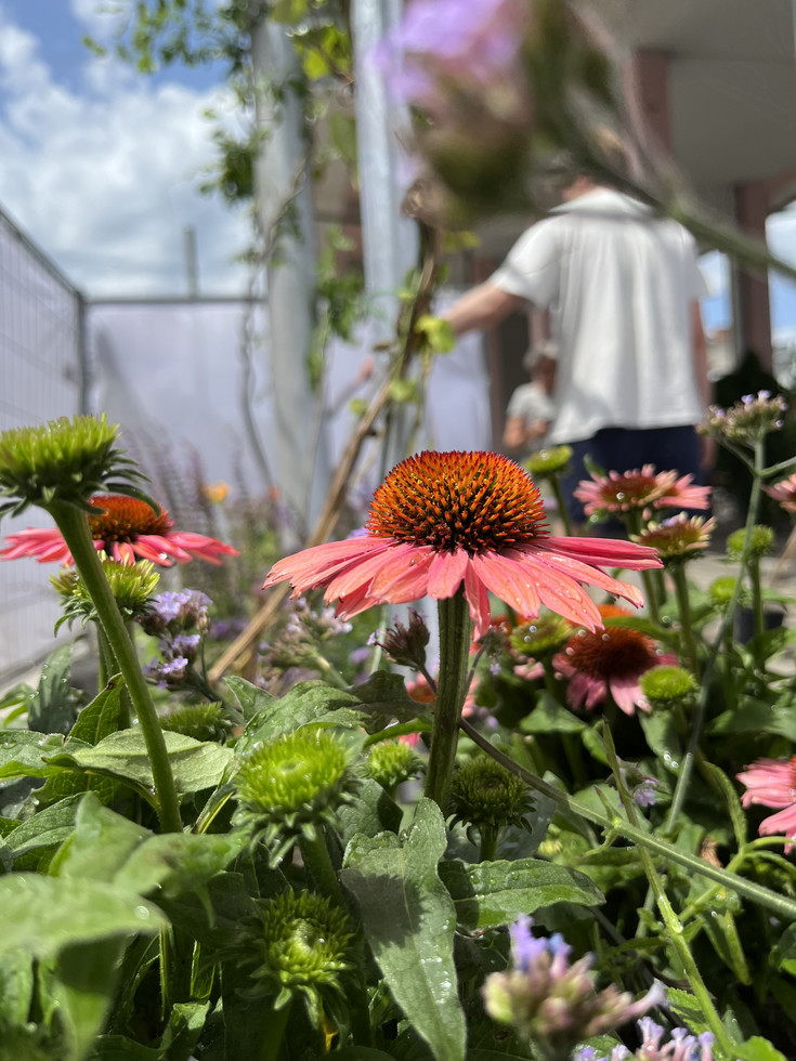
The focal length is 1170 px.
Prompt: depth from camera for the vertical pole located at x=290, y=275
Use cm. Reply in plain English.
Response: The distance from the camera to the vertical pole located at x=290, y=275 is 209.1 centimeters.

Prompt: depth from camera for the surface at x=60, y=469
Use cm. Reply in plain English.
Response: The distance from the camera to the surface at x=60, y=469 is 58.2 centimeters.

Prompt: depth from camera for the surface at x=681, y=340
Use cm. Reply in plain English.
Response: The distance from the camera to the surface at x=681, y=340 is 164.6 centimeters.

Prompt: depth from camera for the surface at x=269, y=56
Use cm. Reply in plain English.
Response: The distance from the camera to the surface at x=269, y=56 is 215.4 centimeters.

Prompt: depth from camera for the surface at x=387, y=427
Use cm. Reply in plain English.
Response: The distance from the camera to the surface at x=387, y=427 is 130.4 centimeters.

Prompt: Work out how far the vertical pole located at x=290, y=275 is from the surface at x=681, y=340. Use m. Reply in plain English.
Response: The vertical pole located at x=290, y=275 and the surface at x=681, y=340 sit about 0.764 meters from each other.

